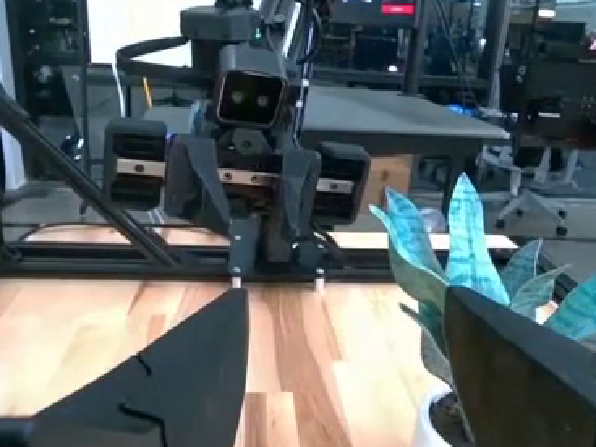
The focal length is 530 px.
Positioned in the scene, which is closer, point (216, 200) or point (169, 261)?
point (216, 200)

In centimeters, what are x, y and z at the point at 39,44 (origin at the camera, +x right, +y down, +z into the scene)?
(-167.7, -116.2, 338.3)

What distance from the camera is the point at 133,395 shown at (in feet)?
0.205

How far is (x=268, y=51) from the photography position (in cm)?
37.5

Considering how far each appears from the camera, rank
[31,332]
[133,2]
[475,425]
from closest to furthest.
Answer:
[475,425] < [31,332] < [133,2]

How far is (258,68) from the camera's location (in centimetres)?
35.8

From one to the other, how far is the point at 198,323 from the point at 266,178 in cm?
28.4

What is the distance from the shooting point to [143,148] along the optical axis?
0.347 meters

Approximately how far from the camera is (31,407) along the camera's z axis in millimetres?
442

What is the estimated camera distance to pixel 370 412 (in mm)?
463

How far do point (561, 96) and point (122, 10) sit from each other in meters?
2.267

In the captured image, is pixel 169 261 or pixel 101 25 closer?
pixel 169 261

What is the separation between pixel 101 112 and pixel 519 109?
2505 millimetres

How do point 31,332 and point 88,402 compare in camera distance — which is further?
point 31,332

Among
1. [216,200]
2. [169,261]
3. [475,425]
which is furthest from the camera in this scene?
[169,261]

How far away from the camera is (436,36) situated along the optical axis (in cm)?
371.0

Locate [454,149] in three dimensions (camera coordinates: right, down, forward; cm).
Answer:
(32.3, -15.2, 107.9)

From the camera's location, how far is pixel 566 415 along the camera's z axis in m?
0.065

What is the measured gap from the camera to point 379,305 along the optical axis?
64.3cm

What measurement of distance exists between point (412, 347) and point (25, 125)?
0.497 meters

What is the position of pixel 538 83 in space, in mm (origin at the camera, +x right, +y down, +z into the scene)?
(997, -581, 2151)

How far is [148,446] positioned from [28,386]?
0.484 meters

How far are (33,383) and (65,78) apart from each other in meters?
3.444
